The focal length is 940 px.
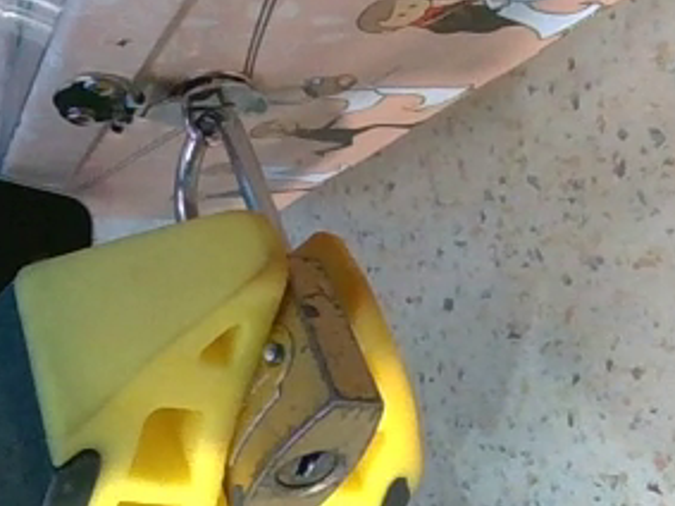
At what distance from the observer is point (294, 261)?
128 mm

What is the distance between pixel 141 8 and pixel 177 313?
47 millimetres

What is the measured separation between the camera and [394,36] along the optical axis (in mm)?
164

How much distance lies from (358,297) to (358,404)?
0.020 meters

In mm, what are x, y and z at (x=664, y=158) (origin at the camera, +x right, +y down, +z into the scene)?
(54, -16, 162)

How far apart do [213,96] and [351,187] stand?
102 mm

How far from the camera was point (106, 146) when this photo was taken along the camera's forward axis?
0.189 m

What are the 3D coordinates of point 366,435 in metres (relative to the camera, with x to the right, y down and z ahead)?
(0.003, 0.023, 0.118)

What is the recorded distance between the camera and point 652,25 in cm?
16.2

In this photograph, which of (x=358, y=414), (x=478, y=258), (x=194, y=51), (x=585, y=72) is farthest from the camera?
(x=478, y=258)

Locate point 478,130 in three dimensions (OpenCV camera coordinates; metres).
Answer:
(0.030, -0.027, 0.207)

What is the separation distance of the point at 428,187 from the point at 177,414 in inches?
4.60

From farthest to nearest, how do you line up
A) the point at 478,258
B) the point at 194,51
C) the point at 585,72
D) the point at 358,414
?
the point at 478,258, the point at 585,72, the point at 194,51, the point at 358,414

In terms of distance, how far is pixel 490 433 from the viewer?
21.1 cm

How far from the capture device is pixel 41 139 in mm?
181

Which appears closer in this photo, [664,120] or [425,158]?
[664,120]

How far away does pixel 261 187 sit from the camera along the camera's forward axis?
0.473 feet

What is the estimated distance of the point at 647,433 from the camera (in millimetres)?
170

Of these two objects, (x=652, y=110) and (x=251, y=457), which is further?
(x=652, y=110)

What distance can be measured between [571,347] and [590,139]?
40 mm

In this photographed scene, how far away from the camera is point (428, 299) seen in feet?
0.755

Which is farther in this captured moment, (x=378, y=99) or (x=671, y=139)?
(x=378, y=99)
